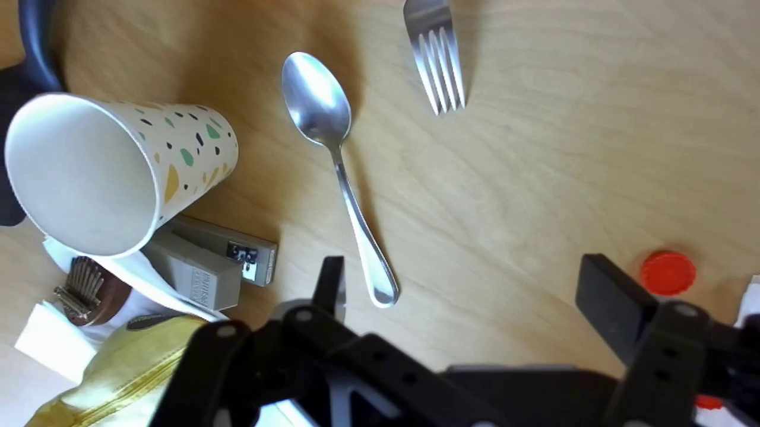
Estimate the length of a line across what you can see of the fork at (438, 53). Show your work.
Actual size: about 2.7 cm
Edges: (414, 59), (457, 50)
Size in the image = sqrt((457 - 414)^2 + (59 - 50)^2) = 44 px
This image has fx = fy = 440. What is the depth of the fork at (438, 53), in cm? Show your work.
Distance from the camera = focal length * actual size / size in the image = 440 * 2.7 / 44 = 27.0 cm
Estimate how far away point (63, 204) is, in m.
0.253
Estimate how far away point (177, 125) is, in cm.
25.6
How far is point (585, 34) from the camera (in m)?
0.265
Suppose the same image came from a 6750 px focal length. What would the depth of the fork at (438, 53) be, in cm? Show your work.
Distance from the camera = focal length * actual size / size in the image = 6750 * 2.7 / 44 = 414.2 cm
